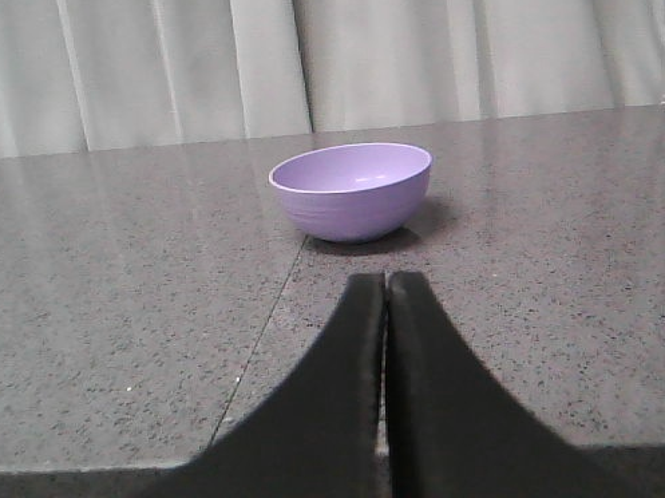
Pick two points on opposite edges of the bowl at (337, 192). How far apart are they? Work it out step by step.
Physical size ~ 11.3 cm
Opposite edges: (277, 192), (424, 192)
Apparent size = 424 - 277 = 147 px
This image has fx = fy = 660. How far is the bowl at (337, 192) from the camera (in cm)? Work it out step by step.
Depth = focal length * physical size / apparent size = 660 * 11.3 / 147 = 50.7 cm
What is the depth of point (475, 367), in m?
0.086
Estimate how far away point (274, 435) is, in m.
0.068
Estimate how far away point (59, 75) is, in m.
0.940
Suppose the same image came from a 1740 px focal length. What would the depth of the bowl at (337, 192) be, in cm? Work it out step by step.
Depth = focal length * physical size / apparent size = 1740 * 11.3 / 147 = 133.8 cm
